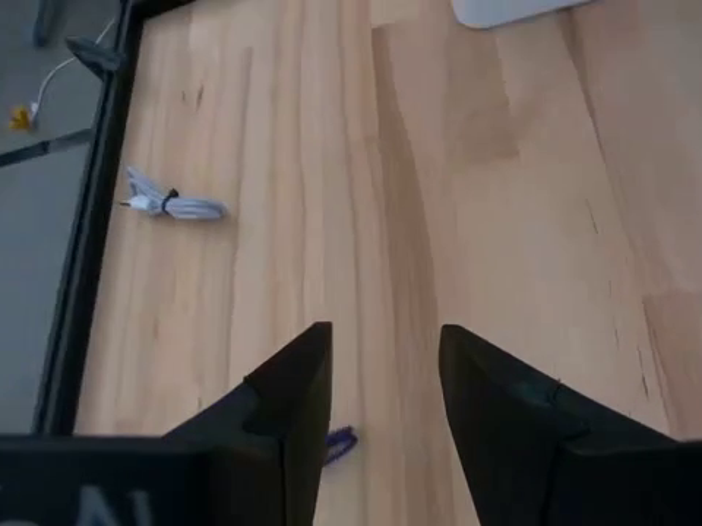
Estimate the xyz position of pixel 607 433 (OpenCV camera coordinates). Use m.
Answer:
(0.033, 0.022, 0.060)

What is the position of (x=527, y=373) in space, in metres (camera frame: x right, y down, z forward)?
(0.030, 0.019, 0.079)

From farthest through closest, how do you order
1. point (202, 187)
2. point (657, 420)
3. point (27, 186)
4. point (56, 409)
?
point (27, 186)
point (202, 187)
point (56, 409)
point (657, 420)

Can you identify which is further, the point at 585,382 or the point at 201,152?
the point at 201,152

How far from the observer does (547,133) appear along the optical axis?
0.31 meters

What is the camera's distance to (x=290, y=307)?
324 millimetres

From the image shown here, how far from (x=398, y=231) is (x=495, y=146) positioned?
86 mm

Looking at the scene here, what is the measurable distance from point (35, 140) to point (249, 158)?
2112 mm

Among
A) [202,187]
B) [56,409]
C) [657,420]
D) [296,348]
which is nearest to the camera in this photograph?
[296,348]

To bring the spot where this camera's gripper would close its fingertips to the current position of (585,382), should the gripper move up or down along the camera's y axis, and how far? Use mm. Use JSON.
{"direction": "down", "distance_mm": 43}

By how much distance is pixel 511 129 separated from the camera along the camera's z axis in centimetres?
31.9

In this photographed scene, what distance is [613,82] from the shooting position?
0.31 m

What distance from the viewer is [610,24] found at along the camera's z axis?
1.060ft

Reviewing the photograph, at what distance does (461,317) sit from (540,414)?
8.77 inches

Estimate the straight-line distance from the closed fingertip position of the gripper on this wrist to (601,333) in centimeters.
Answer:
19.4

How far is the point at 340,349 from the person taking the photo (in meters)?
0.30

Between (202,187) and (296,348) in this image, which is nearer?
(296,348)

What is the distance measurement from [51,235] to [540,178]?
1.92 metres

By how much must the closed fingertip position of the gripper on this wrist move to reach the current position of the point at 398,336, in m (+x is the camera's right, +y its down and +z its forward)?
(0.019, 0.026, 0.183)

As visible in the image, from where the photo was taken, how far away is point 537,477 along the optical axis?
6.4 centimetres

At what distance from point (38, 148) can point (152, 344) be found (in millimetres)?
2109

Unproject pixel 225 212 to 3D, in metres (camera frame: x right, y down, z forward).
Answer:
(-0.099, -0.040, 0.374)

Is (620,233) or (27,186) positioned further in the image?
(27,186)

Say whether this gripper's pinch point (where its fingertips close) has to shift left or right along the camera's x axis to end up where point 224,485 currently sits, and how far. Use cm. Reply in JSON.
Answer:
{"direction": "left", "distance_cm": 2.0}

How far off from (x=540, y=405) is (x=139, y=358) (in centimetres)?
34.1

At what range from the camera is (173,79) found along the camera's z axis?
1.501 feet

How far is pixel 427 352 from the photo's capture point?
28.3cm
